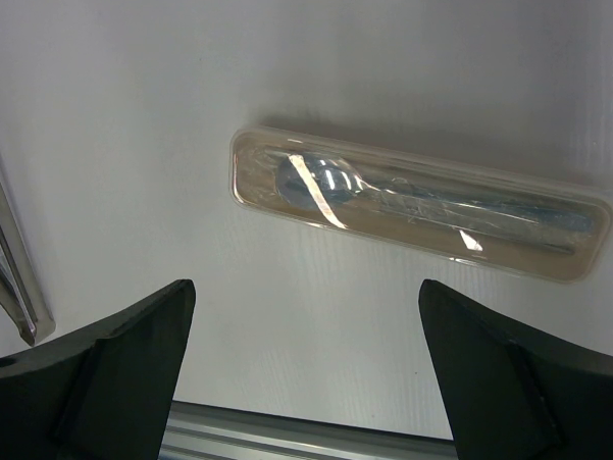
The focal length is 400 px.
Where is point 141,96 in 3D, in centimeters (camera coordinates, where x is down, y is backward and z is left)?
(-9.1, -27.3, 11.3)

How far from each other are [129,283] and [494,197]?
0.296 metres

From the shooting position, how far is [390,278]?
10.03 inches

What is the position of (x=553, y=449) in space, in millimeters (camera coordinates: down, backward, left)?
(38, -68, -43)

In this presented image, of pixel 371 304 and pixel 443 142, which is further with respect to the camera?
pixel 371 304

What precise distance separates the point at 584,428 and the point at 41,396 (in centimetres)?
8.7

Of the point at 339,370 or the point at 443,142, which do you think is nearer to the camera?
the point at 443,142

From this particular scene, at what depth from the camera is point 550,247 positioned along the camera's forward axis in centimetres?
20.1

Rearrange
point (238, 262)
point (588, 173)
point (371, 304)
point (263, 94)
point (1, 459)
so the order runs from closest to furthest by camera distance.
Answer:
point (1, 459) → point (588, 173) → point (263, 94) → point (371, 304) → point (238, 262)

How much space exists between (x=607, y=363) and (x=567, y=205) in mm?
144

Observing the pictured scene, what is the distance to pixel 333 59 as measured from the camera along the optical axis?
21.9 cm

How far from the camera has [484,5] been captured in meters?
0.186

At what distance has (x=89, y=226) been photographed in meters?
0.339

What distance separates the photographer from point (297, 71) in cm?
22.8

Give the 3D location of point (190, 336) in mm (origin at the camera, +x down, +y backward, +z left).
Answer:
(92, -344, 100)

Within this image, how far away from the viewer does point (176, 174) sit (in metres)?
0.285

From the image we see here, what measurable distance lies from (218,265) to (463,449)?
22.6 centimetres

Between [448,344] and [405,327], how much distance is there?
0.151 m

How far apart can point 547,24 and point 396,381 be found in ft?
0.757

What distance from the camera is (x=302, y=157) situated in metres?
0.226

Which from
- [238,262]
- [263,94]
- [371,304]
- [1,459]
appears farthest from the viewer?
[238,262]

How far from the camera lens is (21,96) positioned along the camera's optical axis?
0.313m

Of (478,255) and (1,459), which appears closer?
(1,459)
